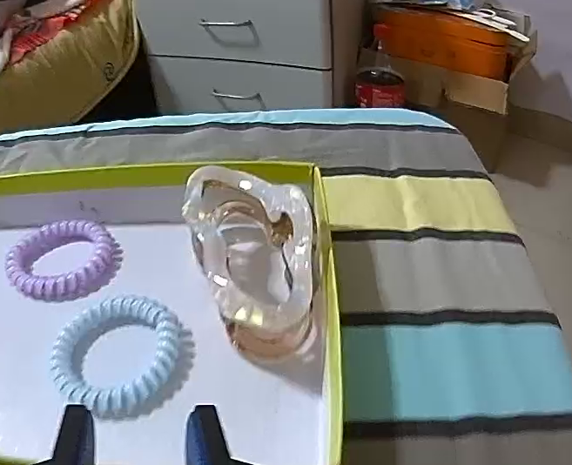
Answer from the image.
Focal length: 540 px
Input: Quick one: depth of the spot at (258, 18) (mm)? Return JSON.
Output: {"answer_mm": 915}
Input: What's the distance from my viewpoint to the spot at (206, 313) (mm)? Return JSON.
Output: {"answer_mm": 224}
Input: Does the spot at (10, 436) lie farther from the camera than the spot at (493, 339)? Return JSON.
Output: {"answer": false}
